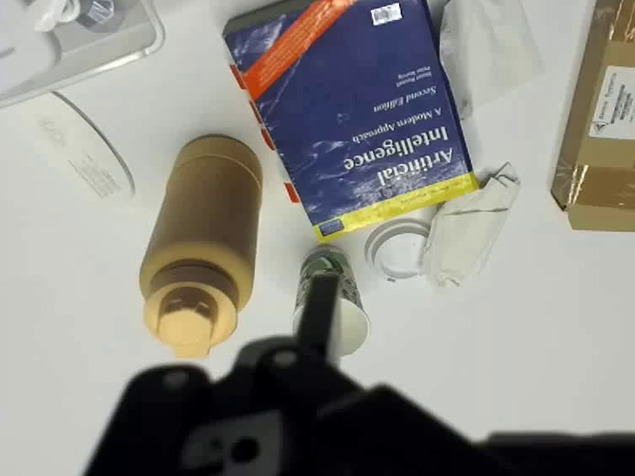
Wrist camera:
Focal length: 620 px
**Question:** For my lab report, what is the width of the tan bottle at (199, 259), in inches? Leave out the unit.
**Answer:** 3.5

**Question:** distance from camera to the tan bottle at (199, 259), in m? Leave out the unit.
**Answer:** 0.481

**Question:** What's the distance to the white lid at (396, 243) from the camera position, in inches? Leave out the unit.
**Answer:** 28.9

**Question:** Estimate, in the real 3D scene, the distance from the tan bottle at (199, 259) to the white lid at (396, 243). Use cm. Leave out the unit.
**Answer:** 29.9

